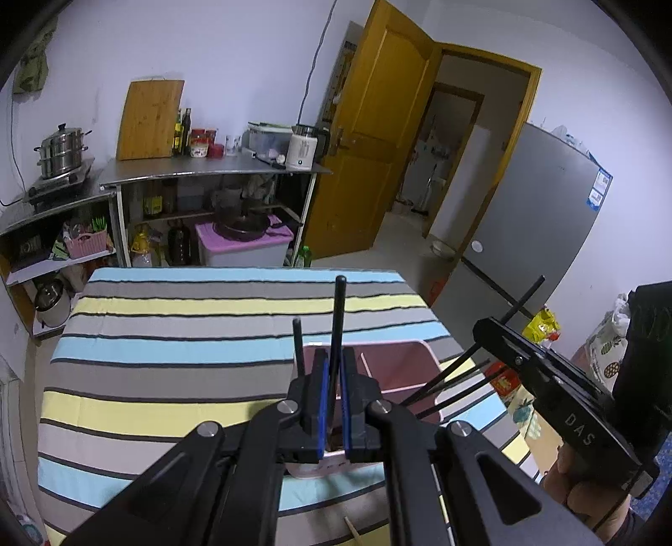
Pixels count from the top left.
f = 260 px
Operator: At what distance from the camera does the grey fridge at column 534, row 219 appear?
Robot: 83 cm.
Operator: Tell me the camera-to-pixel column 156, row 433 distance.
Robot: 22 cm.
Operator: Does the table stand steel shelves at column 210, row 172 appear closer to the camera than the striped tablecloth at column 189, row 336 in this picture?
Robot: Nope.
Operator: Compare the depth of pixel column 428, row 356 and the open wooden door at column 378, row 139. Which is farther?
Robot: The open wooden door at column 378, row 139.
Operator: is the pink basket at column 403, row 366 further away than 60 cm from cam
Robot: Nope.
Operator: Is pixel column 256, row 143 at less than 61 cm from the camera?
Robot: Nope.
